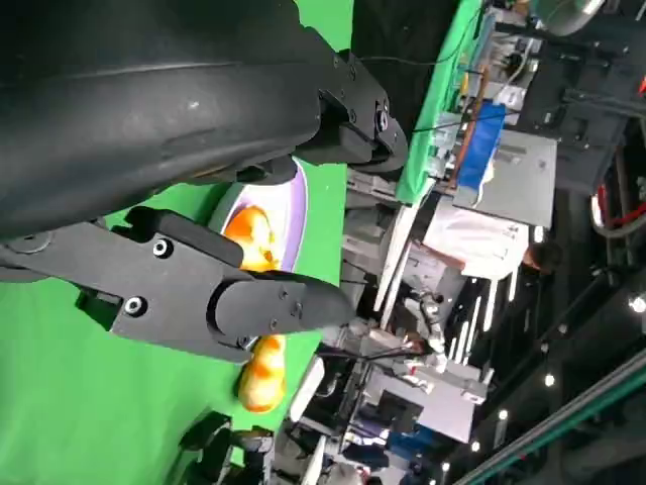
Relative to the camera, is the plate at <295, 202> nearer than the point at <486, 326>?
yes

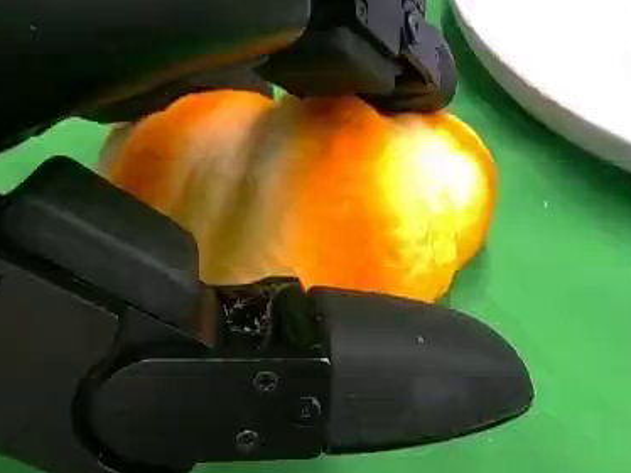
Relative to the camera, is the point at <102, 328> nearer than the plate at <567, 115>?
yes

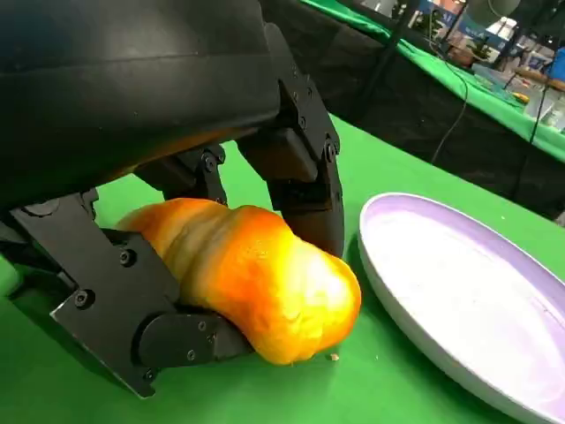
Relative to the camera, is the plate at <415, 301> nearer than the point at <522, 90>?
yes

